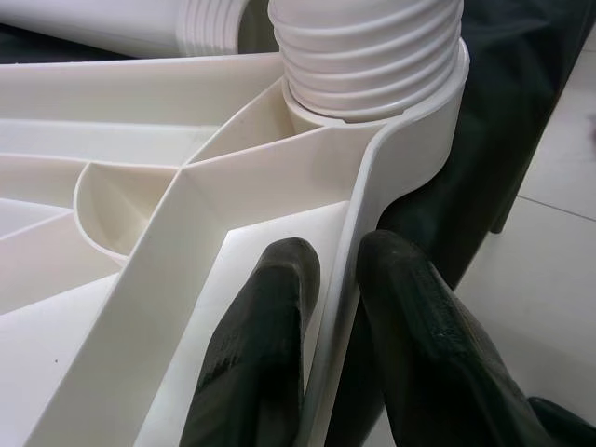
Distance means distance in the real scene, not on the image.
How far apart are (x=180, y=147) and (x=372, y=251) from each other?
0.390 feet

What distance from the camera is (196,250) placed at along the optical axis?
14.0 cm

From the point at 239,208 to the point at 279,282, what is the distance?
0.245 feet

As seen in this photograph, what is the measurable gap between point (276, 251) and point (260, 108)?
73 mm

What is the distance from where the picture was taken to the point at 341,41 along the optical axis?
0.10m

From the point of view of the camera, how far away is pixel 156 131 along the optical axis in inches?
7.16

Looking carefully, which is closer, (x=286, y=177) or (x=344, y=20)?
(x=344, y=20)

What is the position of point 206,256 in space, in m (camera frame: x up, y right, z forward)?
(-0.013, -0.037, 0.143)

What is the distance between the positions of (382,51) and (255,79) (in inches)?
2.40

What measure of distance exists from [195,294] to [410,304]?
9.3 centimetres

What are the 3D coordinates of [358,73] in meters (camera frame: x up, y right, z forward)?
(0.040, 0.014, 0.103)

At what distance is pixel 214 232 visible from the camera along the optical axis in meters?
0.15

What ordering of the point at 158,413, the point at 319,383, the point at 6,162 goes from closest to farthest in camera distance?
the point at 319,383 < the point at 158,413 < the point at 6,162

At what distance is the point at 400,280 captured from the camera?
0.07m

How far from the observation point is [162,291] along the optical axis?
4.98 inches

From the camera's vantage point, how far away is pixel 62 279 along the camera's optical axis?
0.506 ft

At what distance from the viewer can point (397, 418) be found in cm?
6.8

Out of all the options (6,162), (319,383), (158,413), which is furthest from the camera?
(6,162)

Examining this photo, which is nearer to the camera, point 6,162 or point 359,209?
point 359,209

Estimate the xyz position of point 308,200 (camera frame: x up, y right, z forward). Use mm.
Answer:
(7, 1, 142)

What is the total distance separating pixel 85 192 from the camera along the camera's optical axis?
14.5cm

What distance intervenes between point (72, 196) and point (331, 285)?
5.34 inches

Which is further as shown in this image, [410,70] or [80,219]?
[80,219]
